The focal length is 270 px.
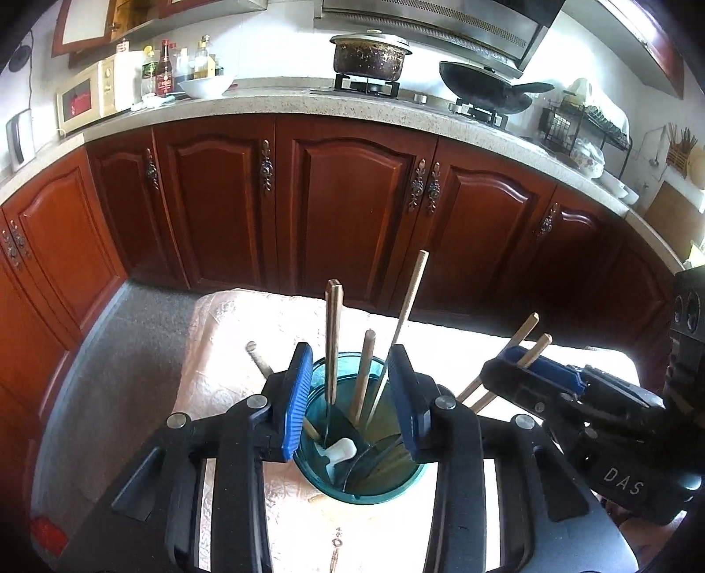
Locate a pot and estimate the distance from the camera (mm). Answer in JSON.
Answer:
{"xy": [370, 55], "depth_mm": 551}

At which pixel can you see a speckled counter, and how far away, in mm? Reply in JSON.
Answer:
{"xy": [282, 104], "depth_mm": 518}

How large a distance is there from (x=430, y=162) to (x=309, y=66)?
0.763 m

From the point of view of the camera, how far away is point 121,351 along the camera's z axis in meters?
0.808

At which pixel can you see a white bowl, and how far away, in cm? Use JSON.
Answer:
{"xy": [205, 86], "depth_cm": 54.9}

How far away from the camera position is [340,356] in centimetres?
21.6

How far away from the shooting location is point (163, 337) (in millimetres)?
906

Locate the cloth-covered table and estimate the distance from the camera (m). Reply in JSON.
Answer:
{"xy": [229, 344], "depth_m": 0.323}

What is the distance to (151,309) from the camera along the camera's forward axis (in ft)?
3.224

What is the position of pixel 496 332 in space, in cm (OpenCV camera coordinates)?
(63.9, 19.0, 104.2)

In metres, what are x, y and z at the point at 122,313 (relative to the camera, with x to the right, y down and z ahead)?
(-1.049, 0.114, 0.931)

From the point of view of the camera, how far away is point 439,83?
0.864 m

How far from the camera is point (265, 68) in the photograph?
854 mm

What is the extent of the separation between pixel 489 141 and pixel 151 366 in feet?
4.320

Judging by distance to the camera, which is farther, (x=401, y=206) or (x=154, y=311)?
(x=154, y=311)

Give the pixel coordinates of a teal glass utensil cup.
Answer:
(359,484)

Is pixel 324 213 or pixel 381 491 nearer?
pixel 381 491

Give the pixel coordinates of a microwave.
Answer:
(86,99)

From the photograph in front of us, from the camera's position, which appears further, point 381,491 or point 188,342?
point 188,342

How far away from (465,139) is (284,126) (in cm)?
44.5

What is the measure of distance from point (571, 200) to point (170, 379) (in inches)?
58.85

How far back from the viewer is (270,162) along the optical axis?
0.644m

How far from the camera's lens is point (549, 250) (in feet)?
2.430
